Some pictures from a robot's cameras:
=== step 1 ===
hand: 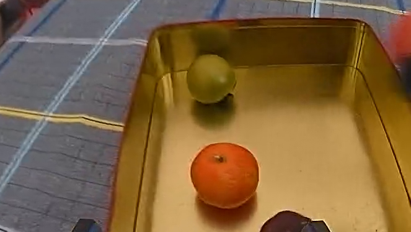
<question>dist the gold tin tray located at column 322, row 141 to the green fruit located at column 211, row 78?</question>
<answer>I'd say 9.3 centimetres.</answer>
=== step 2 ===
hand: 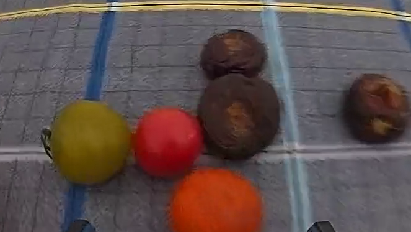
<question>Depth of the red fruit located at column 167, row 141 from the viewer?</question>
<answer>Maybe 15.9 centimetres.</answer>
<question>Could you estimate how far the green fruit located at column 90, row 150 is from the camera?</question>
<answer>Somewhere near 15.3 centimetres.</answer>
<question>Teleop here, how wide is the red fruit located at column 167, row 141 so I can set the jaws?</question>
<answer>Close to 3.1 centimetres.</answer>
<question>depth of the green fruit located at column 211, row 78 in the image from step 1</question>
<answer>About 27.9 centimetres from the camera.</answer>
